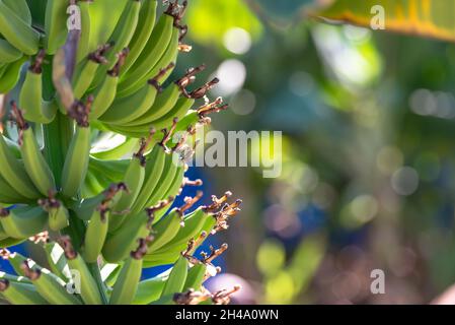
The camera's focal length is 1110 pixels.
Planning a pinch grasp: is the unripe banana at (33, 156) narrower than the 0.063 metres finger gap? Return a boolean.
true
teleop here, will the banana stem at (57, 143) fit between the pads at 0.02 metres open? Return a boolean.
false
